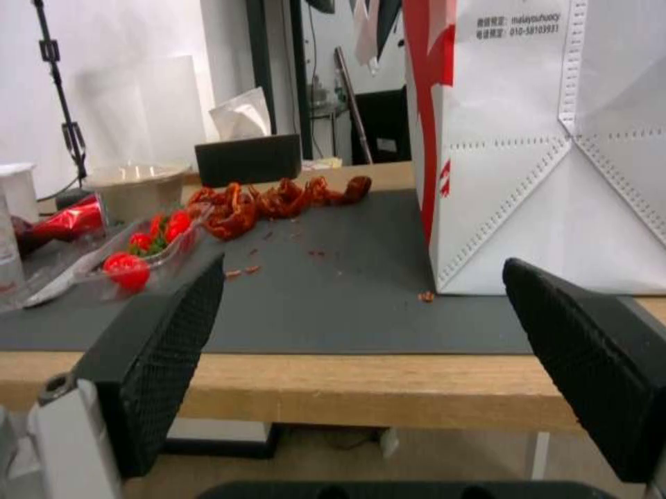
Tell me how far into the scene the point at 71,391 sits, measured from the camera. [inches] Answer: Approximately 2.6 inches.
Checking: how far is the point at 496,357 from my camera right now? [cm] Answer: Roughly 23.0 centimeters from the viewpoint.
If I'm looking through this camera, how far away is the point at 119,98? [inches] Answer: Somewhere near 34.2 inches.
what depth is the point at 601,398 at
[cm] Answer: 7.9 centimeters.
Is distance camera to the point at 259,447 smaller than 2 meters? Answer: yep
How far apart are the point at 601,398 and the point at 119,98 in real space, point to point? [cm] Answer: approx 105.7 centimeters
